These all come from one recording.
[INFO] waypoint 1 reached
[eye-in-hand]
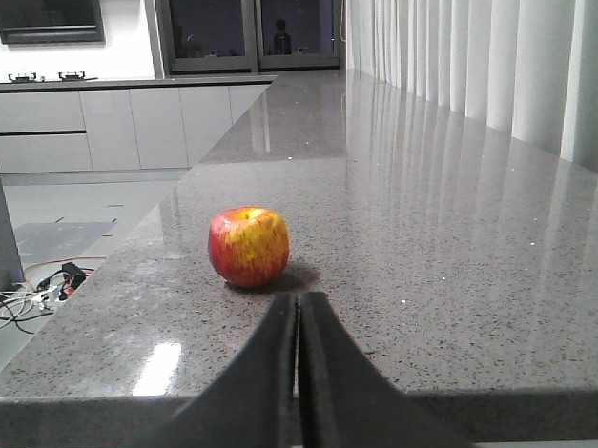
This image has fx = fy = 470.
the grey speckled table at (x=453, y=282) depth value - 41.5 centimeters
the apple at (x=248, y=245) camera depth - 39.3 centimeters
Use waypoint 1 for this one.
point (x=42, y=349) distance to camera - 34.8 centimeters
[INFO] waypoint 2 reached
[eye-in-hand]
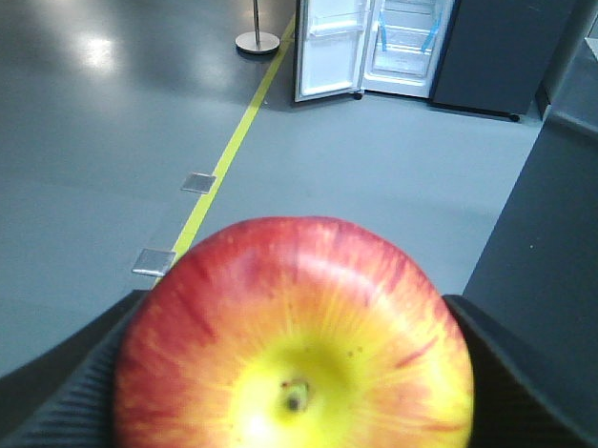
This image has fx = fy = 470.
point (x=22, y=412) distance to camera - 6.8 centimeters
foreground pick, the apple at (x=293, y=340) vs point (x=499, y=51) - the apple at (x=293, y=340)
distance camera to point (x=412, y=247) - 174.3 centimeters
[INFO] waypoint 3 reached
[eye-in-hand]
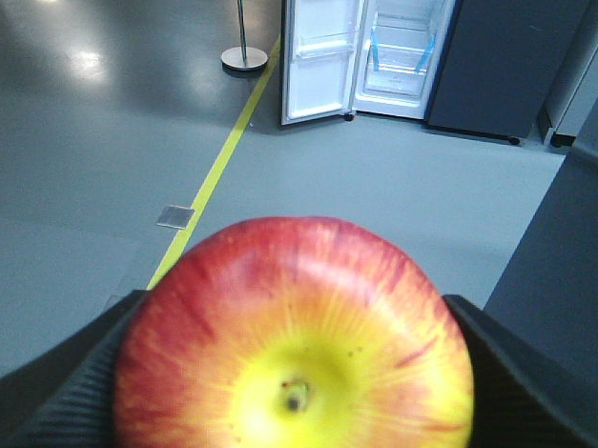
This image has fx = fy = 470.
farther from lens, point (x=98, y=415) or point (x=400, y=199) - point (x=400, y=199)
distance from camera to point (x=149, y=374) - 8.5 centimeters
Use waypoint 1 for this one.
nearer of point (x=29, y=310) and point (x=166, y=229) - point (x=166, y=229)
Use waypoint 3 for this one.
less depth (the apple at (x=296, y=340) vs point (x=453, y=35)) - the apple at (x=296, y=340)
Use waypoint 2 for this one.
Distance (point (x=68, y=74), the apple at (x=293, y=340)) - 288.9 centimeters
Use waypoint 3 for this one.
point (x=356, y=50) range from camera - 207.4 centimeters
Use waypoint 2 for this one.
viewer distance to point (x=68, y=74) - 255.5 centimeters
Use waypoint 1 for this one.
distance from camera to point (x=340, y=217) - 58.9 centimeters
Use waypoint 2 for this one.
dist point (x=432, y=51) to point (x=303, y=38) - 68.7 centimeters
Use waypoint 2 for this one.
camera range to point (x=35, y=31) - 292.4 centimeters
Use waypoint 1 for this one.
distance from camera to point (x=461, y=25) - 130.1 centimeters
